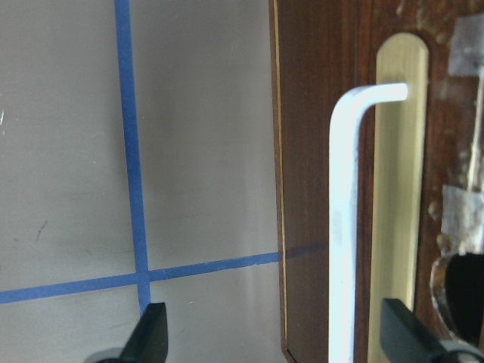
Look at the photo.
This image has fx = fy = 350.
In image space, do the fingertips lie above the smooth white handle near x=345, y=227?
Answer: no
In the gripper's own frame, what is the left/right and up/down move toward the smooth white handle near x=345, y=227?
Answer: 3.4 centimeters to the right; 3.7 centimeters up
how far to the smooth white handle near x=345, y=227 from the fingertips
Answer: 5.0 centimeters
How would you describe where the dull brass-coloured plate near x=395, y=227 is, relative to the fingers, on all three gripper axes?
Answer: 6.2 centimeters to the right; 3.4 centimeters up; 1.6 centimeters forward
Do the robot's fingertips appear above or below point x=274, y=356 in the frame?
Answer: above
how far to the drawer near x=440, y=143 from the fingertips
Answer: 10.2 centimeters
